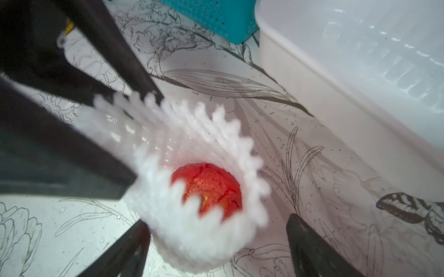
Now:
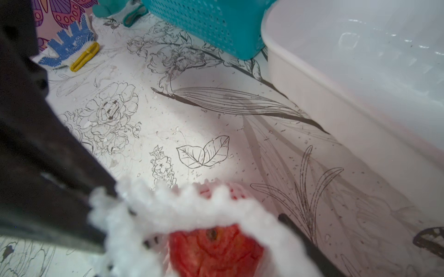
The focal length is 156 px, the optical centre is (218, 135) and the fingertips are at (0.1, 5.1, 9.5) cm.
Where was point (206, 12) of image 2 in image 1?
out of view
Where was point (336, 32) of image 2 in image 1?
[322, 21]
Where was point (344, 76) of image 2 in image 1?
[327, 63]
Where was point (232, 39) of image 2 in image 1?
[225, 20]
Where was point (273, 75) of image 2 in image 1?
[264, 58]
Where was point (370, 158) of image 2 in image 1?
[348, 137]
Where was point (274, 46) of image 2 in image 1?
[267, 28]
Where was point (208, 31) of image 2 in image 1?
[199, 11]
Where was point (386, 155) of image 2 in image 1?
[361, 132]
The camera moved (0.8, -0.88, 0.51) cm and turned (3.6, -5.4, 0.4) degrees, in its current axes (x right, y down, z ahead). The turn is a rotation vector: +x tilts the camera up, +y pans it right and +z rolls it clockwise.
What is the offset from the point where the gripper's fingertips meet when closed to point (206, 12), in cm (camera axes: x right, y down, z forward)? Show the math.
Same point in image 1: out of view, so can't triangulate
Depth by eye: about 18.3 cm
Right of the camera: about -1.4 cm
Down from the camera: about -13.5 cm
From the fingertips = (right, down, depth) - fingertips = (-1.4, -13.5, 18.3) - (0.1, 5.1, 9.5) = (-1.5, -18.6, 8.8) cm
Between the fingers? no
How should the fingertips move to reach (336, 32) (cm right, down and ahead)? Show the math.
Same point in image 1: (322, 21)
Lens distortion: small
Without the rotation = (322, 21) rotated by (-3.6, 5.4, -0.4) degrees = (339, 27)
Shift in y = 27 - 32 = -5 px, too small to triangulate
Depth by eye: about 20.1 cm
Right of the camera: about 15.3 cm
Down from the camera: about -12.4 cm
From the fingertips = (right, down, depth) - fingertips = (15.3, -12.4, 20.1) - (0.1, 5.1, 9.5) = (15.2, -17.5, 10.6) cm
Between the fingers? no
